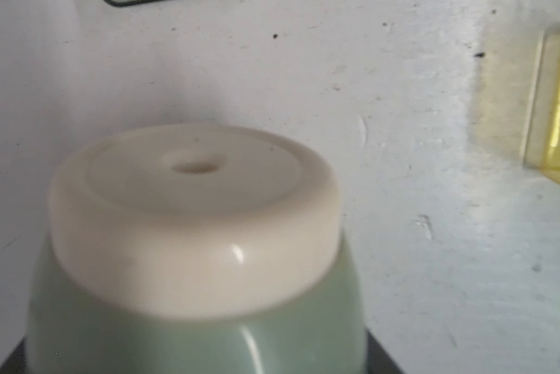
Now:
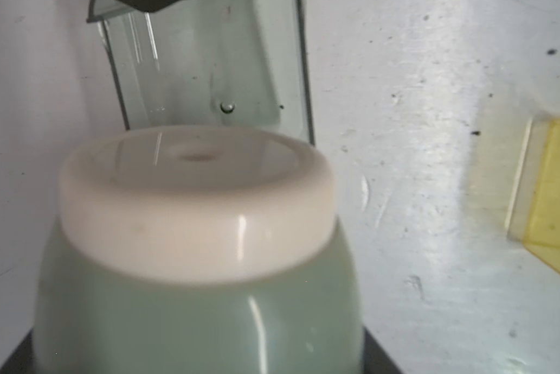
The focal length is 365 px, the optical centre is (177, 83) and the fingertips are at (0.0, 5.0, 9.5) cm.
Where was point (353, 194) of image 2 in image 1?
[350, 134]
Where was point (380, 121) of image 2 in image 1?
[372, 53]
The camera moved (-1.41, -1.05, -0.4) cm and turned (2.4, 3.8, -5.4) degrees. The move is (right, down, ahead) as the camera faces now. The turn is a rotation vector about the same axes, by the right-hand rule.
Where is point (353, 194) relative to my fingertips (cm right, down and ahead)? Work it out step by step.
Match in image 1: (350, 134)
Lens distortion: small
Without the rotation = (350, 134) rotated by (-2.4, -3.8, 5.4) degrees = (316, 163)
Shift in x = 316 - 353 = -37 px
Pixels from centre = 316 - 177 = 139 px
Depth = (focal length * move right - pixels from centre * move ahead) / shift = (365 * (-1.41) - 139 * (-0.4)) / (-37) = (-514.65 - (-55.6)) / (-37) = -459.05 / (-37) = 12.4 cm
Right of the camera ~ 5.9 cm
Down from the camera ~ 3.5 cm
From the fingertips = (right, down, depth) - fingertips = (5.9, 3.5, 12.4) - (0.0, 5.0, 9.5) = (5.9, -1.5, 2.9) cm
Is that point where the fingertips would close? no
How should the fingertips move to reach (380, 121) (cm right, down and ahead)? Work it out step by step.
Match in image 1: (372, 53)
Lens distortion: small
Without the rotation = (372, 53) rotated by (-2.4, -3.8, 5.4) degrees = (343, 86)
Shift in x = 343 - 380 = -37 px
Pixels from centre = 343 - 177 = 166 px
Depth = (focal length * move right - pixels from centre * move ahead) / shift = (365 * (-1.41) - 166 * (-0.4)) / (-37) = (-514.65 - (-66.4)) / (-37) = -448.25 / (-37) = 12.1 cm
Right of the camera ~ 6.7 cm
Down from the camera ~ 1.1 cm
From the fingertips = (right, down, depth) - fingertips = (6.7, 1.1, 12.1) - (0.0, 5.0, 9.5) = (6.7, -3.9, 2.6) cm
Is that point where the fingertips would close? no
